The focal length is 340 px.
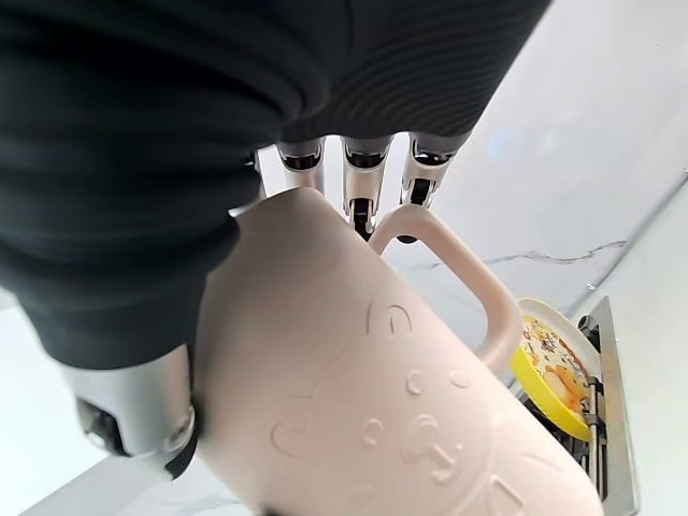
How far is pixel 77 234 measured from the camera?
0.050 meters

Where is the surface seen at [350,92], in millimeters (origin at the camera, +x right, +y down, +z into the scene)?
(5, -39, 73)

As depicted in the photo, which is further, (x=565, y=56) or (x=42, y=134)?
(x=565, y=56)

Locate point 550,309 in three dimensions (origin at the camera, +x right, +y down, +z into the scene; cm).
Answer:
(34.7, 5.1, 53.5)

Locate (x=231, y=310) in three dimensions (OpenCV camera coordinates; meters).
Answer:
(-0.026, 0.009, 0.091)

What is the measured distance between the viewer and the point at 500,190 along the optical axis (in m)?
0.675

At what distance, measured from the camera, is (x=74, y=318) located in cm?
5.9

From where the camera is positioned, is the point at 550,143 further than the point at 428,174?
Yes

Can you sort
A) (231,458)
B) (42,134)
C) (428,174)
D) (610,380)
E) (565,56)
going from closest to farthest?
(42,134), (231,458), (428,174), (610,380), (565,56)

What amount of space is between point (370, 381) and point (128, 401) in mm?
55

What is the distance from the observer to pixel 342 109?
78 millimetres

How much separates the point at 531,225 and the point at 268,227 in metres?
0.705

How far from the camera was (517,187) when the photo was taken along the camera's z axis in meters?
0.657

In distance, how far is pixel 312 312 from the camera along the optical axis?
91mm

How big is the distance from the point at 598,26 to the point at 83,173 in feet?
2.492

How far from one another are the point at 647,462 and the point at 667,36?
0.604 meters

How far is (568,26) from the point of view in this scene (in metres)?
0.546

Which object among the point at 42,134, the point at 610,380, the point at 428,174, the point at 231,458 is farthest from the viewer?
the point at 610,380

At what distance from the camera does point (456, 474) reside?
0.279ft

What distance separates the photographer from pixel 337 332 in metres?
0.091

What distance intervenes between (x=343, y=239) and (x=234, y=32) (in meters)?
0.061

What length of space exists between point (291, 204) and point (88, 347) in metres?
0.061

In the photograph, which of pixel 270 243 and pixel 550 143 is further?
pixel 550 143
